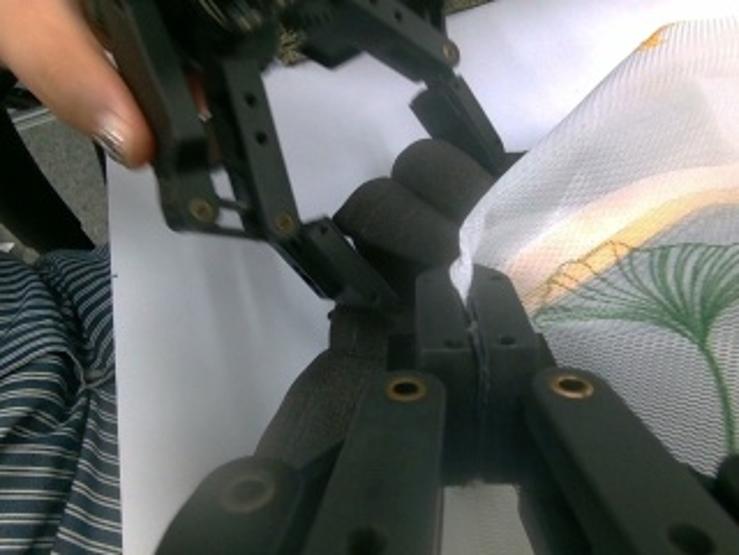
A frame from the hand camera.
**Where along the depth axis is the spot near <412, 202>, counting from the camera? No need to be exact. Reply in plain English.**
I'd say 18 centimeters.

**Compare the spot at <93, 153> with the spot at <384, 114>: which one is closer to the camera? Reply in plain English.**
Closer: the spot at <384, 114>

**closest to cam between the spot at <599, 396> and the spot at <137, 502>? Reply in plain English.**
Going with the spot at <599, 396>.

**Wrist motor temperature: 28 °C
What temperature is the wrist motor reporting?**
28 °C

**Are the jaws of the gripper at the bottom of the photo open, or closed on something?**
Closed on something

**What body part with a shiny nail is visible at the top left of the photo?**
A human finger or thumb

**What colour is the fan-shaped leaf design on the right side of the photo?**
The fan-shaped leaf design is green.

**From the camera, how far is the spot at <661, 202>? No need to be exact. Reply in plain English.**
Close to 16 centimeters.

